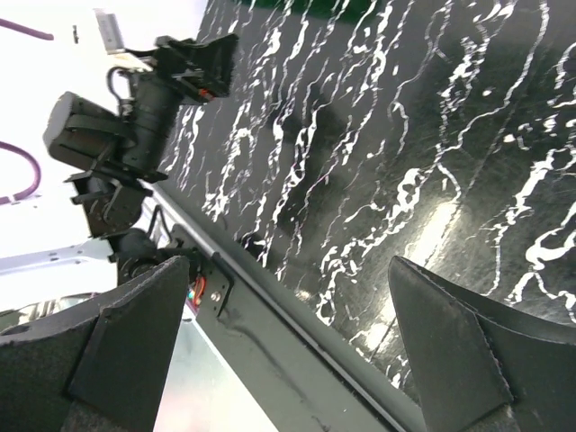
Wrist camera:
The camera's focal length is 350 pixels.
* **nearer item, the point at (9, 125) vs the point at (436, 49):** point at (436, 49)
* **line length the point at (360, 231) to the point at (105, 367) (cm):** 33.4
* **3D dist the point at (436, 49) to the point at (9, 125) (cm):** 67.8
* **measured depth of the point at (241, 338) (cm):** 50.7
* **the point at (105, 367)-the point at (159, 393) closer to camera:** point at (105, 367)
